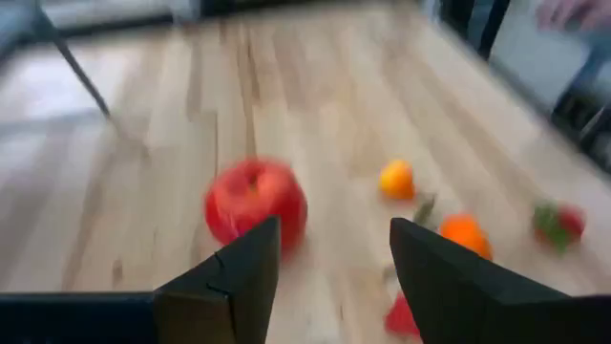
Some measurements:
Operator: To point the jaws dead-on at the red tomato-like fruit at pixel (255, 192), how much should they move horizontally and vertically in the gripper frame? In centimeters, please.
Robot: left: 4.9 cm, then down: 3.2 cm
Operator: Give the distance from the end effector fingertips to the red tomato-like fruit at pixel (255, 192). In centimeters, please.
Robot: 12.3 cm
